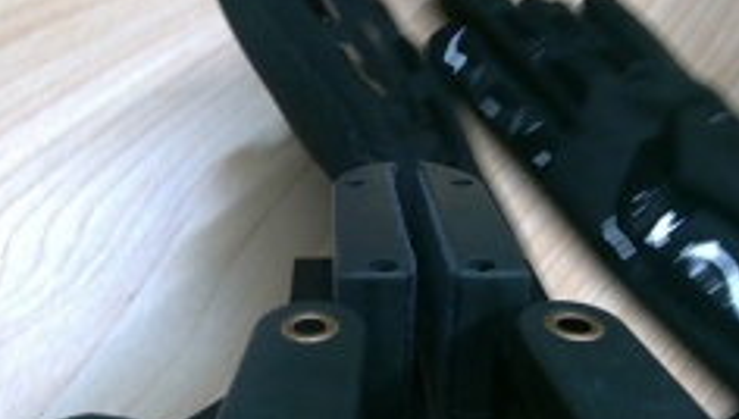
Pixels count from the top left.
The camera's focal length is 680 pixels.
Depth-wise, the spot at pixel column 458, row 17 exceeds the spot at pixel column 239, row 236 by 6.5 centimetres.
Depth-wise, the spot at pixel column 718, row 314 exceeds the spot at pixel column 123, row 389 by 4.8 centimetres.
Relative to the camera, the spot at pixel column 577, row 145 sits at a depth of 21.6 centimetres.
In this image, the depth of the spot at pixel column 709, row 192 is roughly 20.9 centimetres.
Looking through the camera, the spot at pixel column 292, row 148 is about 19.6 centimetres away.
